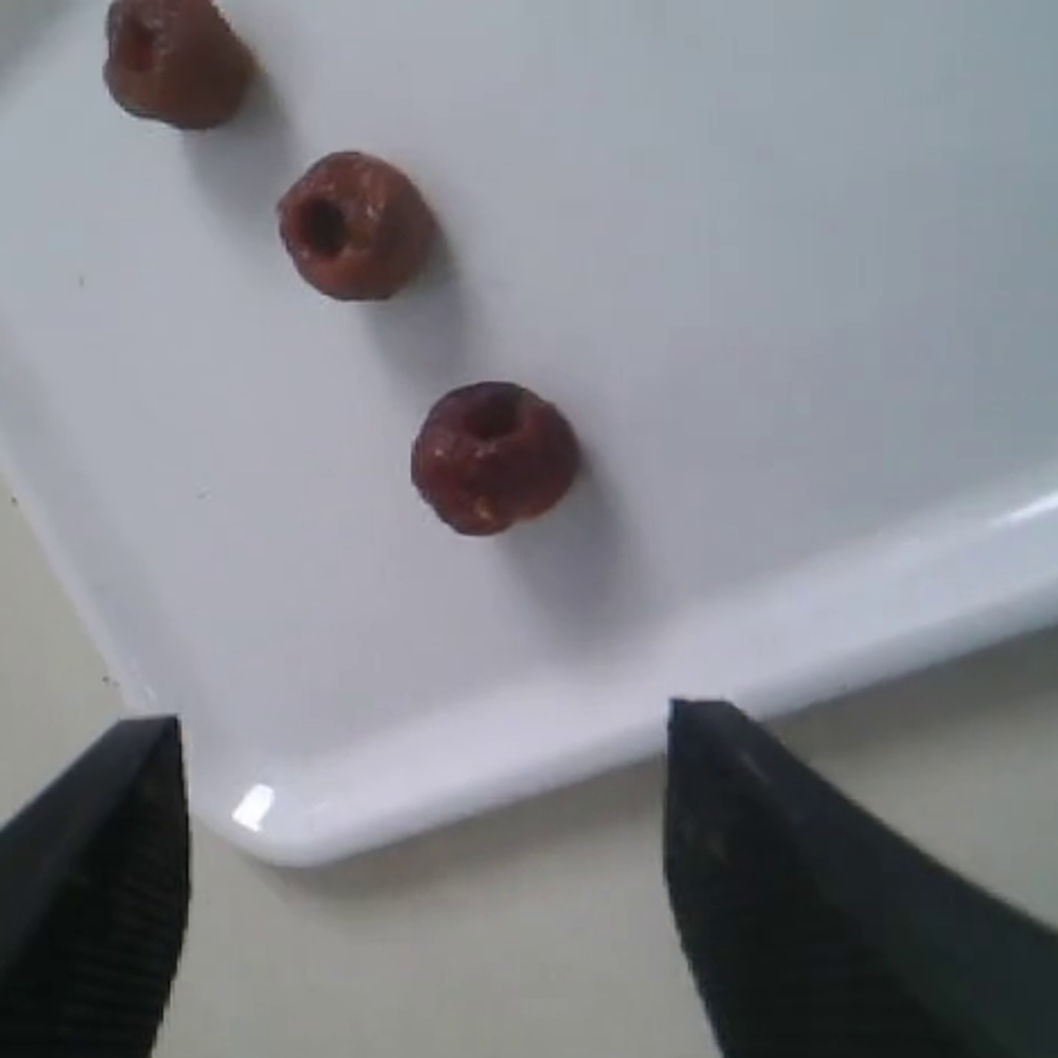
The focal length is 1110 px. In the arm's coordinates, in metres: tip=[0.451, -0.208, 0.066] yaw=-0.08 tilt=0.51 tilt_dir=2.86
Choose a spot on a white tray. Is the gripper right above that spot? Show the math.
White tray: at (866, 273)
Spot straight below the gripper: (653, 571)
Gap right in the picture ≈ 0.029 m
Gap up in the picture ≈ 0.051 m
Picture right, in the arm's axes = (cos(yaw), sin(yaw)) = (cos(-0.08), sin(-0.08)) = (0.997, -0.080)
Picture up, in the arm's axes = (-sin(yaw), cos(yaw)) = (0.080, 0.997)
Move = gap right × picture right + gap up × picture up = 0.029 × (0.997, -0.080) + 0.051 × (0.080, 0.997) = (0.033, 0.049) m
Goal = tip + move = (0.451, -0.208) + (0.033, 0.049) = (0.484, -0.159) m
Distance to move = √(0.033² + 0.049²) = 0.059 m
Lined up (within 0.02 m)? 0.059 ≥ 0.02, so no
